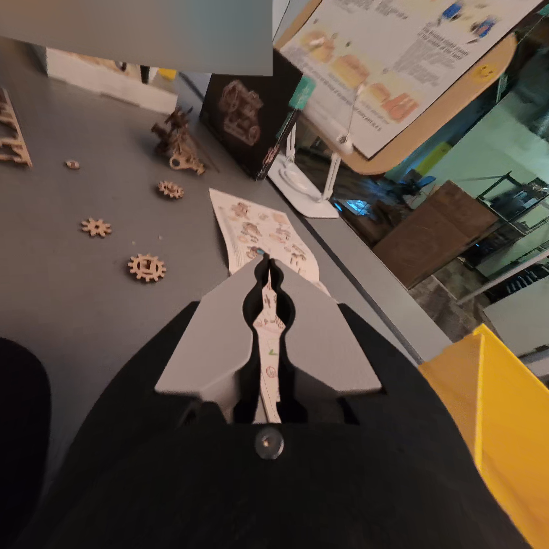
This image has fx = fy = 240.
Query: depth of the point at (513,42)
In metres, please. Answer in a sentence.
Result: The point at (513,42) sits 0.303 m from the camera.
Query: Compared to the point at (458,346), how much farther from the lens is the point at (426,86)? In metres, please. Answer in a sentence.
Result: The point at (426,86) is more remote from the camera than the point at (458,346) by 0.064 m.
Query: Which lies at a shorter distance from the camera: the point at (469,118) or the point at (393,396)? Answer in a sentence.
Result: Of the point at (469,118) and the point at (393,396), the one in front from the camera's view is the point at (393,396).
